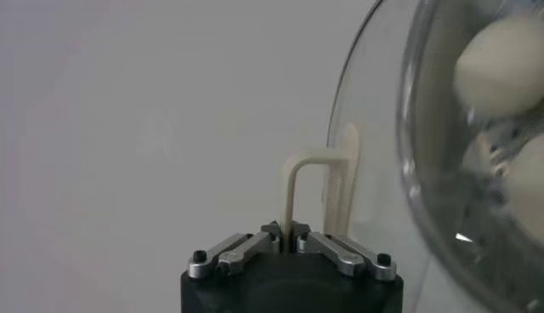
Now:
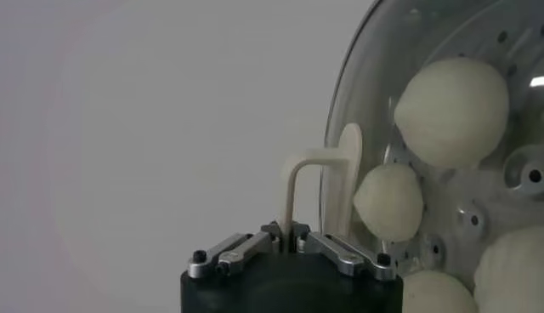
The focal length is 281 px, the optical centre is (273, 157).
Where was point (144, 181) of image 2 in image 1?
[188, 76]
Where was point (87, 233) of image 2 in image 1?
[129, 129]
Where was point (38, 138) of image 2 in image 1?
[77, 19]
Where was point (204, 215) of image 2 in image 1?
[249, 119]
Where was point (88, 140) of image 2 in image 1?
[130, 25]
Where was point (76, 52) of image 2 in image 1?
out of view
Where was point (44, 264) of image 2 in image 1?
[87, 156]
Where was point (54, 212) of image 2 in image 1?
[96, 103]
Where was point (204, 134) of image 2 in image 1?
[255, 26]
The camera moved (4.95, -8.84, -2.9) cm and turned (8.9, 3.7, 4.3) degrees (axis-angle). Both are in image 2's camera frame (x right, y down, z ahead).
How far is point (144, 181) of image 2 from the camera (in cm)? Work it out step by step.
Same point in image 1: (188, 76)
Lens distortion: small
Corrected for the turn = (188, 76) rotated by (-8.9, -3.7, -4.3) degrees = (166, 127)
Disparity in y = 127 - 181 = -54 px
Pixels from centre = 127 - 157 = -30 px
Depth = (focal length × move down - pixels from centre × move ahead) / disparity = (281 × (-8.84) - (-30) × (-2.9)) / (-54) = (-2484.04 - 87) / (-54) = -2571.04 / (-54) = 47.6 cm
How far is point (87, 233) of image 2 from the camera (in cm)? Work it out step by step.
Same point in image 1: (129, 129)
Lens distortion: small
Corrected for the turn = (129, 129) rotated by (-8.9, -3.7, -4.3) degrees = (105, 184)
Disparity in y = 184 - 233 = -49 px
Pixels from centre = 184 - 157 = 27 px
Depth = (focal length × move down - pixels from centre × move ahead) / disparity = (281 × (-8.84) - 27 × (-2.9)) / (-49) = (-2484.04 - (-78.3)) / (-49) = -2405.74 / (-49) = 49.1 cm
